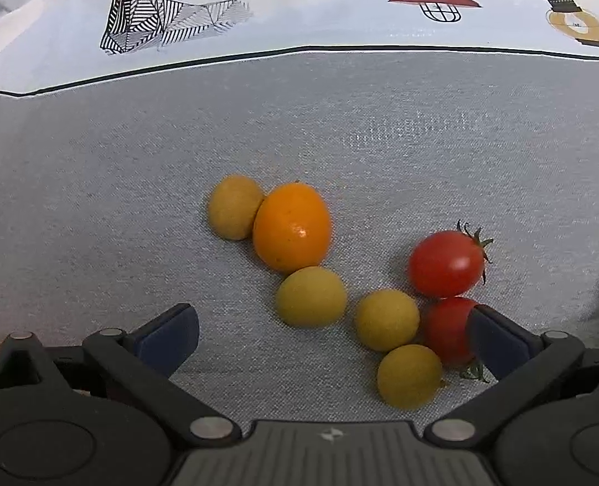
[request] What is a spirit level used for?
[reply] It is used to check whether a surface is perfectly horizontal or vertical.
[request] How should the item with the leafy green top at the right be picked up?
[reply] Grip it gently around its sides so the soft skin doesn't split.
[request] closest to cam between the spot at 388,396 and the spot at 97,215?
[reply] spot at 388,396
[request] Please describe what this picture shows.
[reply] Two red tomatoes, an orange fruit and several small yellowish-brown round items lie on a grey surface with a printed white border, with dark gripper fingers in the foreground.
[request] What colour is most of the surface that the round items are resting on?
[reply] Grey
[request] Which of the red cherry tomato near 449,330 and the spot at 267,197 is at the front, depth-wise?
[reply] red cherry tomato near 449,330
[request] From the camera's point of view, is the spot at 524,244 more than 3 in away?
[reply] Yes.
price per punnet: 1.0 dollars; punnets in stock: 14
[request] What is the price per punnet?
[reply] 1.0 dollars
